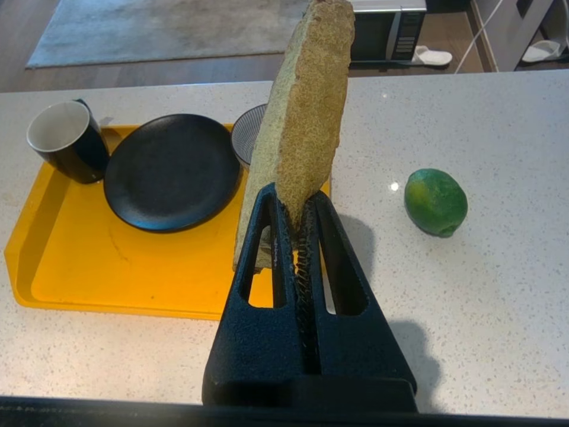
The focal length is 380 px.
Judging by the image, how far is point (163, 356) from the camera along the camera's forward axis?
0.436m

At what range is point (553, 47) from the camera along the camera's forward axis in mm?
1726

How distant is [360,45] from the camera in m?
1.769

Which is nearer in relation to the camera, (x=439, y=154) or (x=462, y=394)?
(x=462, y=394)

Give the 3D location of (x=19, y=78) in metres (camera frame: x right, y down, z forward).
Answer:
(-1.500, -0.764, 2.003)

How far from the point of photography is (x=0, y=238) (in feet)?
1.722

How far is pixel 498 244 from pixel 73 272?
0.550m

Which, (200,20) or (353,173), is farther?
(200,20)

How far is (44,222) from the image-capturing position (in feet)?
1.695

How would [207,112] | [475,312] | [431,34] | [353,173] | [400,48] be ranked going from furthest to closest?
[431,34] → [400,48] → [207,112] → [353,173] → [475,312]

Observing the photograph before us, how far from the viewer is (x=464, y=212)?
455mm

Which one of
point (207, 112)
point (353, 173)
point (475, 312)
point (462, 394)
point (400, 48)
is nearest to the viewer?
point (462, 394)

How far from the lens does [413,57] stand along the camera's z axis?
1.883m

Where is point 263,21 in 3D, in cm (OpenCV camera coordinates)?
(-11.9, -104.7, 204.9)

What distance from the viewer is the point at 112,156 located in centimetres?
55.3

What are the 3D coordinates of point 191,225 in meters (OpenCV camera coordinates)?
(-0.127, 0.016, 0.504)

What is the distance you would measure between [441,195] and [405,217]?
0.066m

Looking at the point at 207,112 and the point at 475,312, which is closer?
the point at 475,312

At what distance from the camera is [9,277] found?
0.471 metres

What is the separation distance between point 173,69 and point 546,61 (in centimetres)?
171.9

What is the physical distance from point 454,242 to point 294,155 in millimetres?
428

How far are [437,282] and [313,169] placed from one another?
0.396 metres

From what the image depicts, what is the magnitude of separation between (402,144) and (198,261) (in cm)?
33.4
